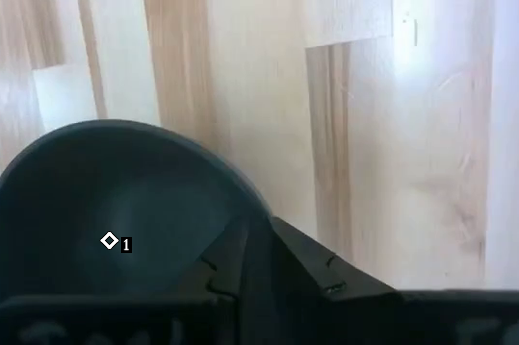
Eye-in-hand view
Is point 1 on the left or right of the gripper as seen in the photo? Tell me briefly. It's left for point 1.
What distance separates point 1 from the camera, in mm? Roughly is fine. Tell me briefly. 178 mm, roughly.
